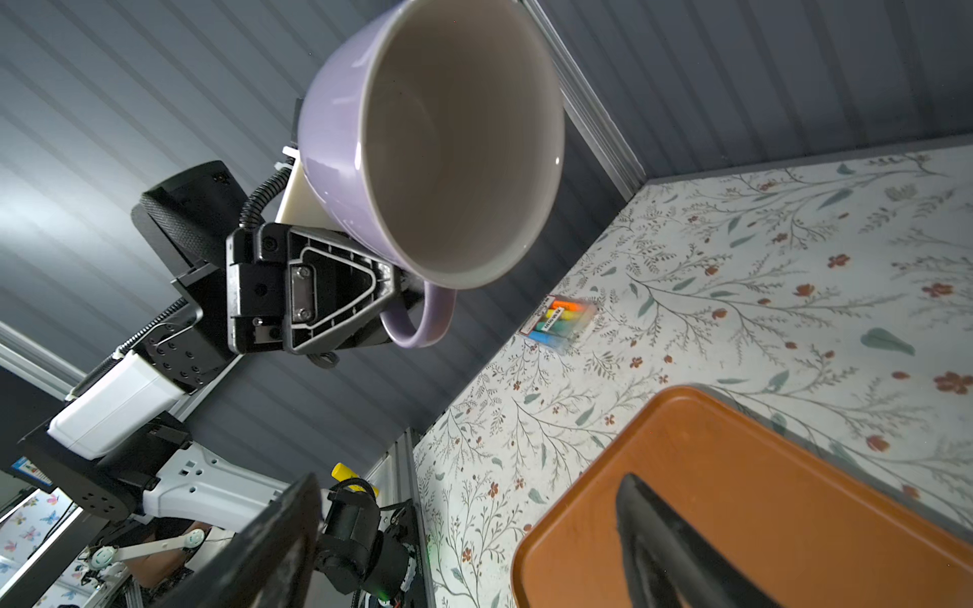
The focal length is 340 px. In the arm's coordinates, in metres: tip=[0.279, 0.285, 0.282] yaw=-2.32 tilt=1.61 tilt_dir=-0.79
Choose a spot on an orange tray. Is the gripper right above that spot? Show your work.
Orange tray: at (826, 543)
Spot straight below the gripper: below the picture
Error right in the picture ≈ 0.086 m
Error up in the picture ≈ 0.075 m
Picture right, in the arm's axes = (cos(yaw), sin(yaw)) = (cos(-2.32), sin(-2.32)) = (-0.681, -0.732)
Picture up, in the arm's axes = (-sin(yaw), cos(yaw)) = (0.732, -0.681)
Move = error right × picture right + error up × picture up = 0.086 × (-0.681, -0.732) + 0.075 × (0.732, -0.681) = (-0.004, -0.114) m
Target = tip + move = (0.279, 0.285) + (-0.004, -0.114) = (0.275, 0.171) m
Distance to move = √((-0.004)² + (-0.114)²) = 0.114 m
Lined up (within 0.02 m)? 0.114 ≥ 0.02, so no
